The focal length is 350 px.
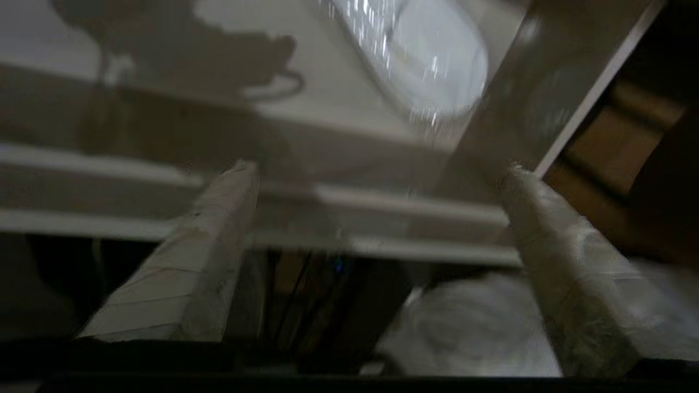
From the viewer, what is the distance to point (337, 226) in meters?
0.343

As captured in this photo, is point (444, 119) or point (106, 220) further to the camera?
point (444, 119)

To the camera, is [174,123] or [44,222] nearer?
[44,222]

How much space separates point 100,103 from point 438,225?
0.381 m

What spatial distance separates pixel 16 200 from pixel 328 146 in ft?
0.964

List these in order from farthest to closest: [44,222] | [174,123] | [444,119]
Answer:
1. [444,119]
2. [174,123]
3. [44,222]

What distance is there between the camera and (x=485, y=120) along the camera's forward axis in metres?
0.501

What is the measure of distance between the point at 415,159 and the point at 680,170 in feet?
1.514

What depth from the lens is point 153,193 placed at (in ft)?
0.976

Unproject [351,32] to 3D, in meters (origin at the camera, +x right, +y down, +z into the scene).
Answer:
(-0.001, -0.185, 0.398)

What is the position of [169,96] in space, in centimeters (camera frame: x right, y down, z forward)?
(-20.3, -10.9, 38.7)

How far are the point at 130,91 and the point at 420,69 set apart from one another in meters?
0.324

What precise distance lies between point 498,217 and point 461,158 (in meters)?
0.125

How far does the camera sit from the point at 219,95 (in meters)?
0.404

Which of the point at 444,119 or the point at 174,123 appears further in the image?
the point at 444,119

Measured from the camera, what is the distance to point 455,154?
1.778 ft

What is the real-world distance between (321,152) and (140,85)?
0.209 metres

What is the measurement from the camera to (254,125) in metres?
0.420

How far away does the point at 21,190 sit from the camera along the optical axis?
0.260 m

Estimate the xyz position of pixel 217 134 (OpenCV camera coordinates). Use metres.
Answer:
(-0.146, -0.066, 0.379)

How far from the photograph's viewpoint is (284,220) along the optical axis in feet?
1.066

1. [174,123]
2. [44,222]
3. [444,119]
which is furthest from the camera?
[444,119]

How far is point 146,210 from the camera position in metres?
0.284
